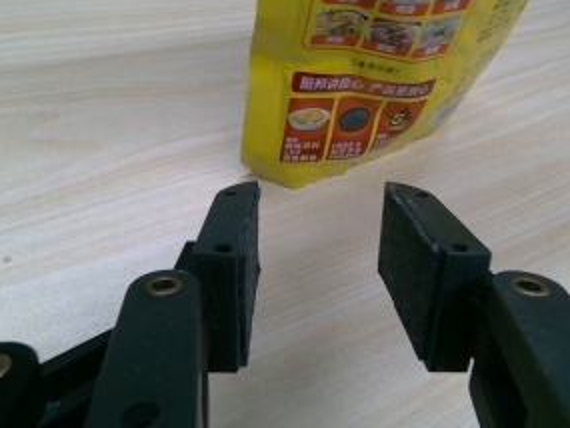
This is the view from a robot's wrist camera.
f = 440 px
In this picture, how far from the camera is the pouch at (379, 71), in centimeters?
14.2 cm
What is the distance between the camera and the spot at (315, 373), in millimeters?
135 mm
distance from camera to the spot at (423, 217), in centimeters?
9.0 cm
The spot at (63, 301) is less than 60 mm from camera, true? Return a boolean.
false
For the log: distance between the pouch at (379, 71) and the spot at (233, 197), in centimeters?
7.3 cm
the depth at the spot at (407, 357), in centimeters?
14.3 cm
